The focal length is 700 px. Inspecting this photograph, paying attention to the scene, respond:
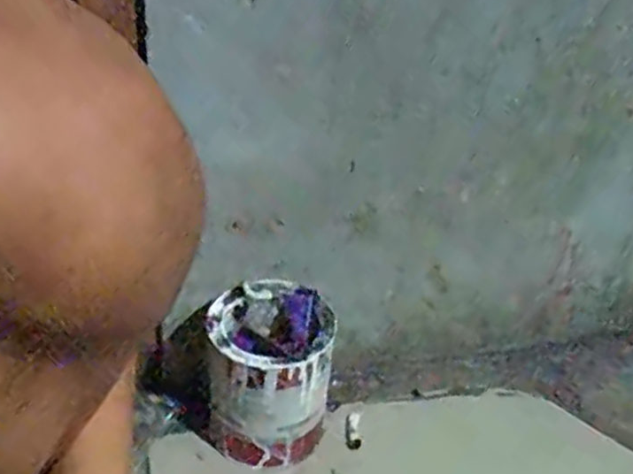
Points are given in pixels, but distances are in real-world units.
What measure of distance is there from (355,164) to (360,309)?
0.166m

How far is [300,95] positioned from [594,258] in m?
0.388

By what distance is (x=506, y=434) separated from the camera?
73.2cm

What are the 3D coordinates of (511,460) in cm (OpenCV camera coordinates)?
(20.5, 23.5, 72.1)

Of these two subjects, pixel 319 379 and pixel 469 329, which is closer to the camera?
pixel 319 379

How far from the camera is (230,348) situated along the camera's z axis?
1.881 ft

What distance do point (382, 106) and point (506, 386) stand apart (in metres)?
0.350

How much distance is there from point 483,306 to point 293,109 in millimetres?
308

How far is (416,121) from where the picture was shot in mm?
611

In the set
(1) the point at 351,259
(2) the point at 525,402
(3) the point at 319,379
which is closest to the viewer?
(3) the point at 319,379

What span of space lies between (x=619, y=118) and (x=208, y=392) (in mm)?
480

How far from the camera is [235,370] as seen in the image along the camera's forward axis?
56.6cm

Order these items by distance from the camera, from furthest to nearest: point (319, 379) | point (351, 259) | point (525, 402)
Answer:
point (525, 402) → point (351, 259) → point (319, 379)

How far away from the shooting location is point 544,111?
0.646m

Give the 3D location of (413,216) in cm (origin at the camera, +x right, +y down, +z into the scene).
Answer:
(9.3, -2.0, 66.3)

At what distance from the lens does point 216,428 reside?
2.060 feet

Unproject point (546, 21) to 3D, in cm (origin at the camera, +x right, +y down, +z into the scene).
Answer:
(19.0, -17.8, 56.8)

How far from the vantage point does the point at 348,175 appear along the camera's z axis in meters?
0.625

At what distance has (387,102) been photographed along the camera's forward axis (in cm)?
59.1

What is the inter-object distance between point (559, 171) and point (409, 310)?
0.211m

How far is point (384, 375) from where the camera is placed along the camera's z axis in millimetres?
741

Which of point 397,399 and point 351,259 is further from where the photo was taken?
point 397,399

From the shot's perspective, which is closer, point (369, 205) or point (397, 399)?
point (369, 205)
